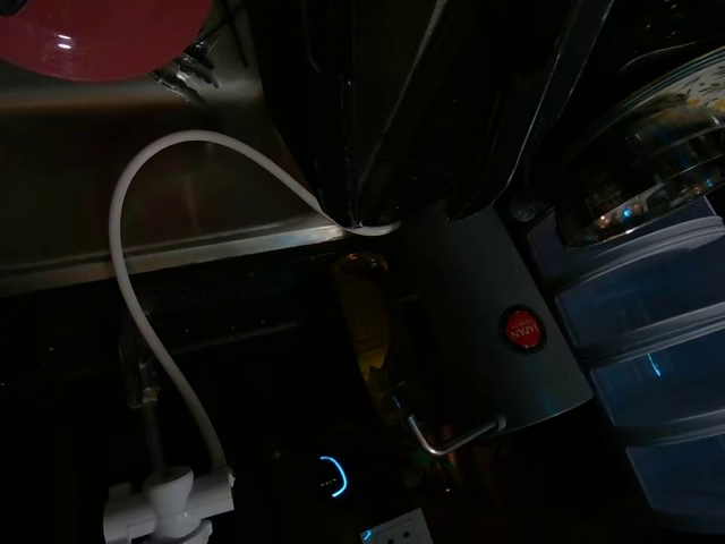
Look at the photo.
[INFO] extra camera distance the spot at pixel (129,356) compared to the spot at pixel (659,177): 8.3 centimeters
[INFO] the spot at pixel (165,153) depth estimate: 48.8 centimeters
[INFO] distance from the spot at pixel (121,218) to the spot at pixel (706,66): 53.6 centimeters
[INFO] the spot at pixel (597,221) observed depth: 38.9 centimeters
[INFO] the spot at pixel (121,218) depth estimate: 45.9 centimeters
[INFO] Euclidean distance the spot at pixel (577,254) to the spot at pixel (659,177): 21.8 centimeters
